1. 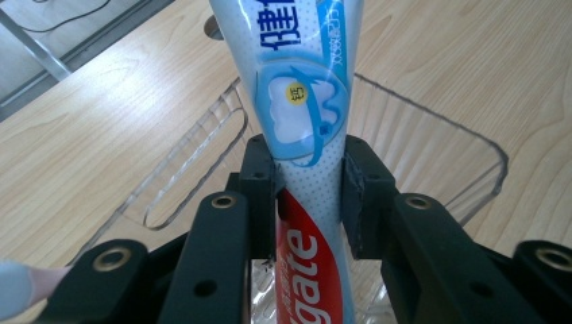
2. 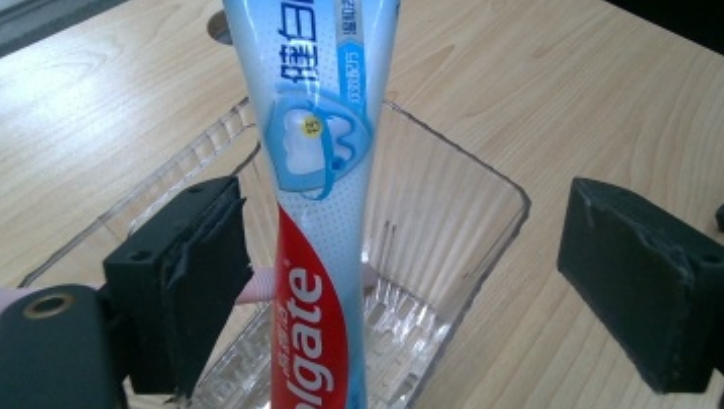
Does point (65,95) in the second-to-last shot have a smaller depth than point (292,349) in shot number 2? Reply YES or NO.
NO

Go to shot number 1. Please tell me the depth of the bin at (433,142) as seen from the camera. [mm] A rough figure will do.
211 mm

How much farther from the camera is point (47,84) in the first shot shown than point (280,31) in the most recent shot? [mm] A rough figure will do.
1098 mm

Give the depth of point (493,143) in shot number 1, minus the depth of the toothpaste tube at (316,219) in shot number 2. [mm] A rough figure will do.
84 mm

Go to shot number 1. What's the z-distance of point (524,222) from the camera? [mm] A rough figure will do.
178 mm

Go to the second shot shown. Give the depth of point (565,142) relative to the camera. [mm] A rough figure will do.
287 mm

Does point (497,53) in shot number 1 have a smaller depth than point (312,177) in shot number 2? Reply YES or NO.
NO

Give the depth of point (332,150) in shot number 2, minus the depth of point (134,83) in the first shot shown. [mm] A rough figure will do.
-156 mm

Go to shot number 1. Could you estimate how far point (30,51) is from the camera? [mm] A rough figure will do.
1243 mm

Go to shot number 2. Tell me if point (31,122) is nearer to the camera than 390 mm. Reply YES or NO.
YES

